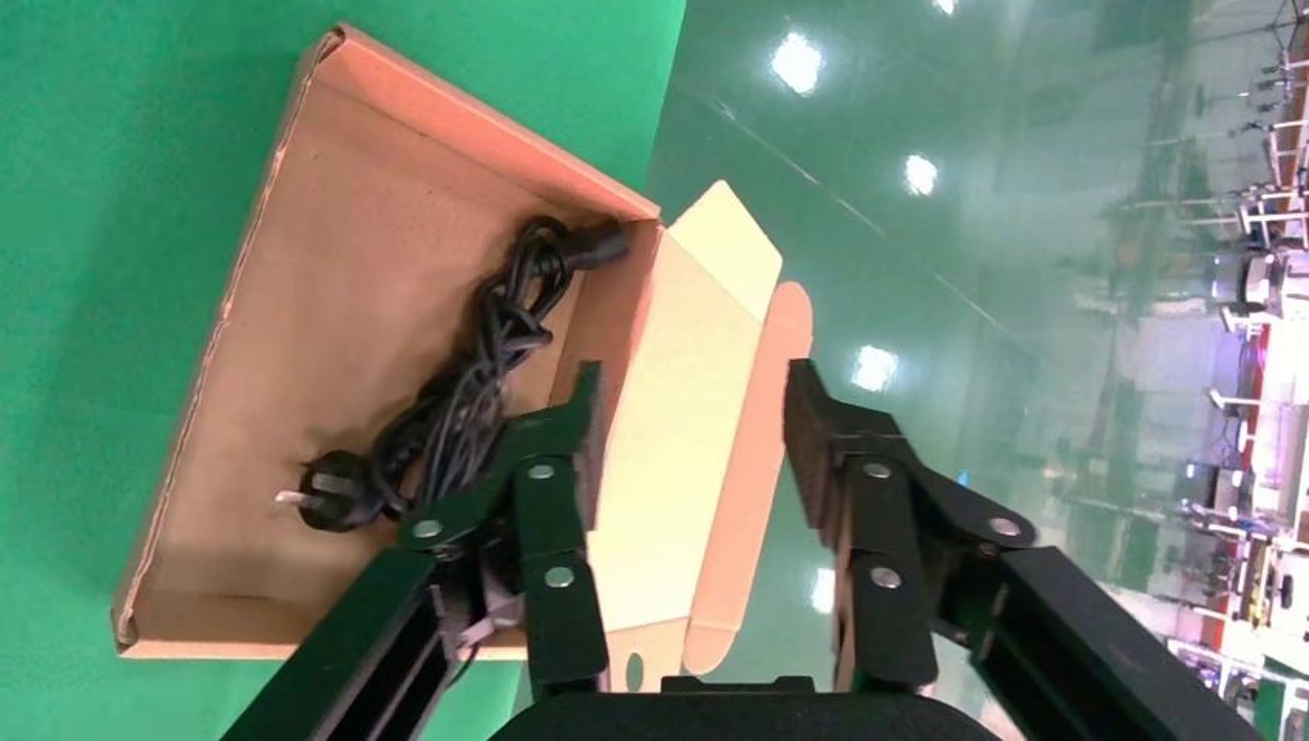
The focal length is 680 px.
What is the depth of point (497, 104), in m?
0.36
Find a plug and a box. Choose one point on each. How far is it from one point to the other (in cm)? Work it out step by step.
Plug: pixel (338, 502), depth ≈ 31.3 cm
Box: pixel (406, 181), depth ≈ 33.0 cm
Difference in the image plane ≈ 15.7 cm
Depth difference = 33.0 - 31.3 = 1.7 cm
Straight-line distance = sqrt(difference in the image plane^2 + depth difference^2) = sqrt(15.7^2 + 1.7^2) = 15.8 cm
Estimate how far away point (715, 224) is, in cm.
44.3
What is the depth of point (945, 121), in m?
1.99
